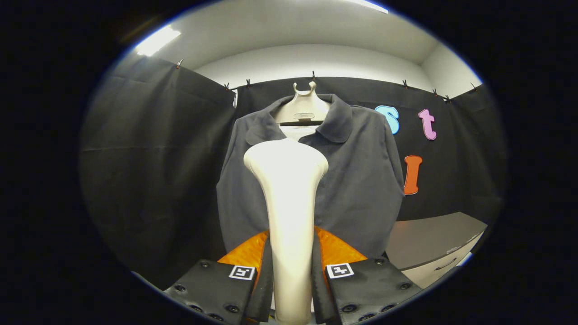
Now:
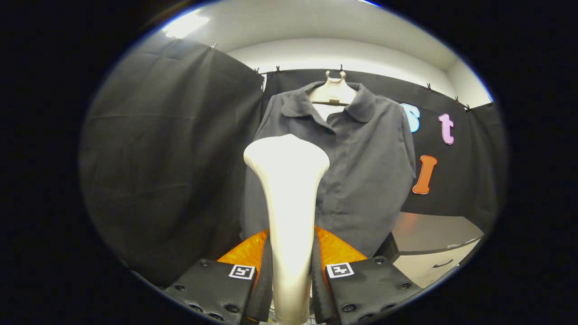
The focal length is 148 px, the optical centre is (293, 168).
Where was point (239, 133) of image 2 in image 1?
[213, 158]
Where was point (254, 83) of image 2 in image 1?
[224, 100]
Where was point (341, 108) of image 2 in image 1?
[313, 129]
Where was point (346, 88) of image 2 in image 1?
[317, 101]
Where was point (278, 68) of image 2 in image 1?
[248, 82]
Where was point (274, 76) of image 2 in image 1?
[245, 90]
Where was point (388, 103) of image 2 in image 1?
[366, 114]
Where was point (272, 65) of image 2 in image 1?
[242, 79]
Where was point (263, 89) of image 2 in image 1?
[234, 106]
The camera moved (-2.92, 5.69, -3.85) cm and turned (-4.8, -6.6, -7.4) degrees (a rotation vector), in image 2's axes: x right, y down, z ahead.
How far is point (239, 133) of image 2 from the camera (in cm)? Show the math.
Same point in image 1: (213, 158)
Lens distortion: too large to triangulate
Estimated depth ≈ 98.4 cm
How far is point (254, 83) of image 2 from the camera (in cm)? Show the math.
Same point in image 1: (224, 100)
Lens distortion: too large to triangulate
Estimated depth ≈ 107.7 cm
